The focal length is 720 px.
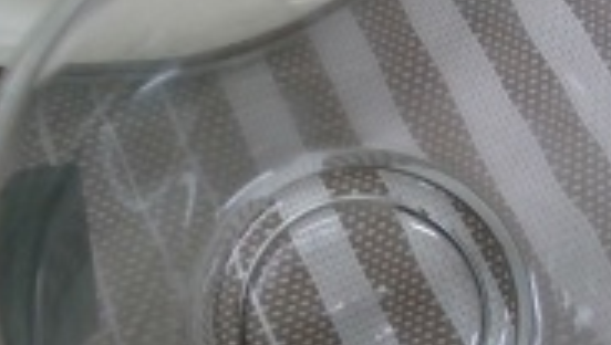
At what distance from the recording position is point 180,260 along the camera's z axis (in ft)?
0.469

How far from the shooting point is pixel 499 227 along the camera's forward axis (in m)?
0.147

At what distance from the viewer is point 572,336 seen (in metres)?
0.136

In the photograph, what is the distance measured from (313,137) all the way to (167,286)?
0.042 m

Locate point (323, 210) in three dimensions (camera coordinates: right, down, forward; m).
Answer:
(0.004, 0.008, 0.151)

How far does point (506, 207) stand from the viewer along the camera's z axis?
14.6cm

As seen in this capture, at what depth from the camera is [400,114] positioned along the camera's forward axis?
15.1 cm

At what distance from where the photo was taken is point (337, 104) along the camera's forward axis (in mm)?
150

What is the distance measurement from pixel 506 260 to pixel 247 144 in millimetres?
58

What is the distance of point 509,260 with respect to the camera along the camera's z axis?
0.474ft

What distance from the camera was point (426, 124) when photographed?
15.1cm

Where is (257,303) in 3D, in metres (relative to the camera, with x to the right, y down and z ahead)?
(-0.009, 0.026, 0.145)

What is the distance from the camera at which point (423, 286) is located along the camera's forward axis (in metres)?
0.144

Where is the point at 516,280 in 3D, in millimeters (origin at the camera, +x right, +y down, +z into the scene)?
(43, 22, 143)
